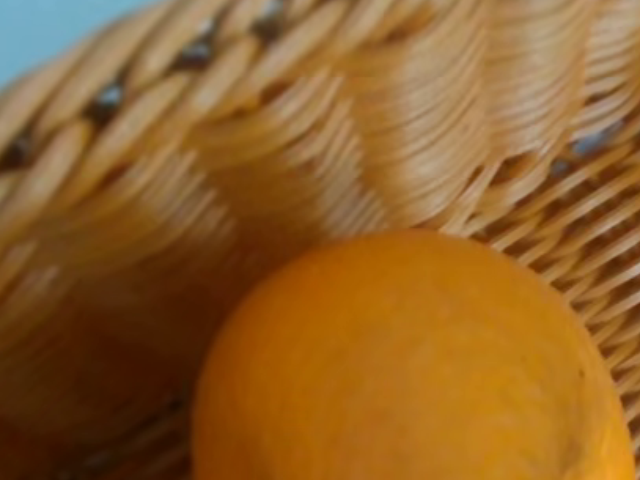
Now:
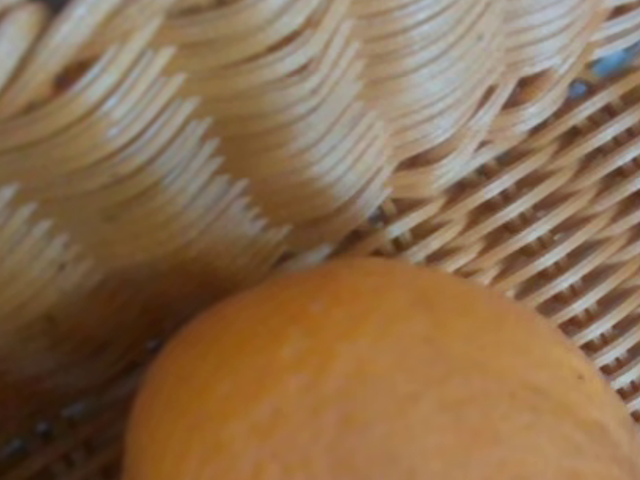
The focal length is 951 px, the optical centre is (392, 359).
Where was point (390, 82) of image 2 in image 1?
[387, 168]
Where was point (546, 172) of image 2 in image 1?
[532, 240]
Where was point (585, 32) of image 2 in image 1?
[563, 118]
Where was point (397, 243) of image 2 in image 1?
hidden
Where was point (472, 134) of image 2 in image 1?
[462, 208]
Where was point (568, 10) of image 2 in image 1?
[547, 100]
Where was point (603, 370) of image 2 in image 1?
hidden
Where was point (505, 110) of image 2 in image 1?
[492, 187]
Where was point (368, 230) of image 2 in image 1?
hidden
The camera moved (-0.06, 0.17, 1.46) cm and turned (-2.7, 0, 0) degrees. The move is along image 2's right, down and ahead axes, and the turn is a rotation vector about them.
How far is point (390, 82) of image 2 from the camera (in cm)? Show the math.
In image 1: (387, 168)
Lens distortion: small
Corrected for the turn = (387, 168) rotated by (2.7, 0, 0) degrees = (387, 121)
Disparity in y = 121 − 82 = 39 px
Pixels from centre = 121 − 359 = -238 px
Depth = (focal length × move down − pixels from centre × move ahead) / disparity = (951 × 0.17 − (-238) × 1.46) / 39 = (161.67 − (-347.48)) / 39 = 509.15 / 39 = 13.1 cm
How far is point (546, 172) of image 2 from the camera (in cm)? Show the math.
In image 1: (532, 240)
Lens distortion: small
Corrected for the turn = (532, 240) rotated by (2.7, 0, 0) degrees = (533, 194)
Disparity in y = 194 − 172 = 22 px
Pixels from centre = 194 − 359 = -165 px
Depth = (focal length × move down − pixels from centre × move ahead) / disparity = (951 × 0.17 − (-165) × 1.46) / 22 = (161.67 − (-240.9)) / 22 = 402.57 / 22 = 18.3 cm
